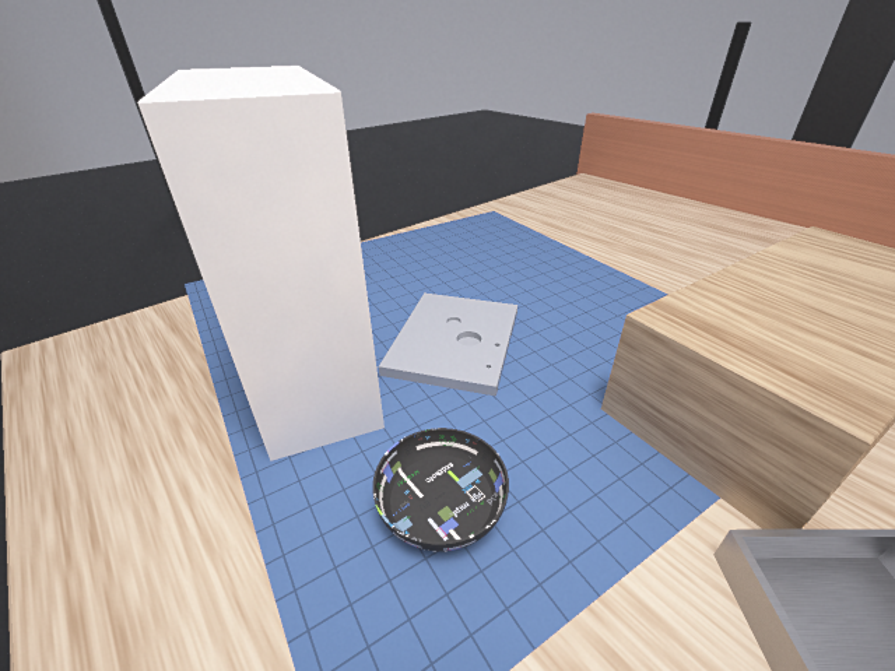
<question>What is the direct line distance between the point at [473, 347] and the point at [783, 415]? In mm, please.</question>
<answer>213</answer>
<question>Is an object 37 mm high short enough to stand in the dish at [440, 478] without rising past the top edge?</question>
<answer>No</answer>
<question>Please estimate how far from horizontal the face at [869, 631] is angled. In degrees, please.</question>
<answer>0</answer>
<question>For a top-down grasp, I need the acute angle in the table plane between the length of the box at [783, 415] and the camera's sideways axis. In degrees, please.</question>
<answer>34</answer>
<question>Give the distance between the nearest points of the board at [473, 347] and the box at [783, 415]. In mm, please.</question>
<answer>77</answer>
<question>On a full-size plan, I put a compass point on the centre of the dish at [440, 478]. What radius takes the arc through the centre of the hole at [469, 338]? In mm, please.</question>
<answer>153</answer>
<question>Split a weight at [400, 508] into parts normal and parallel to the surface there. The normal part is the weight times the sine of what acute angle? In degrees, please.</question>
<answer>90</answer>
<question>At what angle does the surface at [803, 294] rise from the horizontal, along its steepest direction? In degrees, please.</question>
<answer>0</answer>
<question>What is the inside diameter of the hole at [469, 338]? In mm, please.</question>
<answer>22</answer>
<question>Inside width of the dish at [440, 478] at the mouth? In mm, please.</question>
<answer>75</answer>
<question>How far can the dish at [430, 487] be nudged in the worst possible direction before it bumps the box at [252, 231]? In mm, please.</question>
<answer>31</answer>
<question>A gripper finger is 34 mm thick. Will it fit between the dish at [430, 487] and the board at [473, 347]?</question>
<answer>Yes</answer>
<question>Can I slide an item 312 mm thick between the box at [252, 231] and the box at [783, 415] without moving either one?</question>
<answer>No</answer>
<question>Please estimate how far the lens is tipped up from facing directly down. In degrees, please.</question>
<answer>55</answer>
